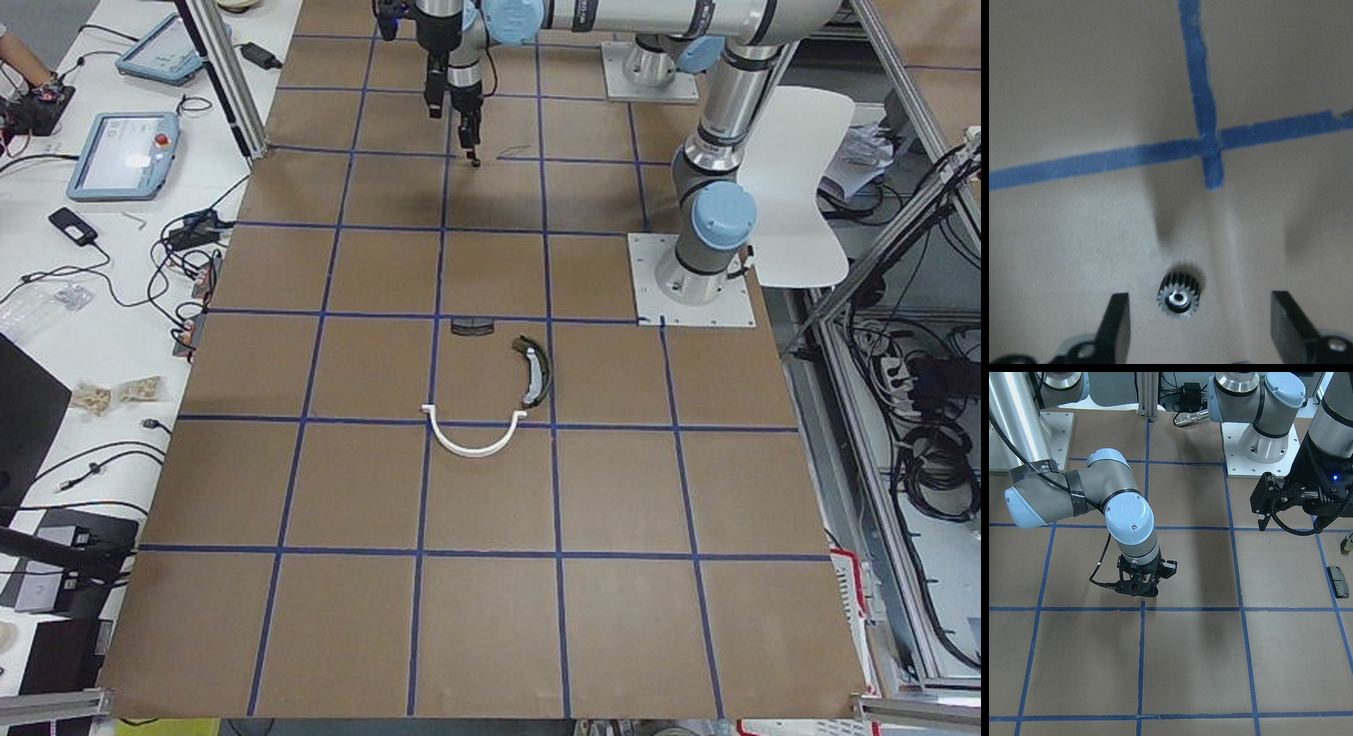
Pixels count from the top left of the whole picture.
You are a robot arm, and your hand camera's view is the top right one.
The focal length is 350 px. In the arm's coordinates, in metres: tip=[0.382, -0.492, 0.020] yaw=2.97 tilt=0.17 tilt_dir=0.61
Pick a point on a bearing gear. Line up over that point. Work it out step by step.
Bearing gear: pixel (1179, 291)
Spot straight below the gripper: (1202, 283)
Offset right in the picture ≈ -0.012 m
Offset up in the picture ≈ -0.002 m
Picture right, in the arm's axes = (cos(yaw), sin(yaw)) = (cos(2.97), sin(2.97)) = (-0.985, 0.171)
Picture up, in the arm's axes = (-sin(yaw), cos(yaw)) = (-0.171, -0.985)
Move = offset right × picture right + offset up × picture up = -0.012 × (-0.985, 0.171) + (-0.002) × (-0.171, -0.985) = (0.012, 0.000) m
Goal = tip + move = (0.382, -0.492) + (0.012, 0.000) = (0.394, -0.492) m
Distance to move = √(0.012² + 0.000²) = 0.012 m
Lined up to begin with (within 0.02 m)? 0.012 < 0.02, so yes
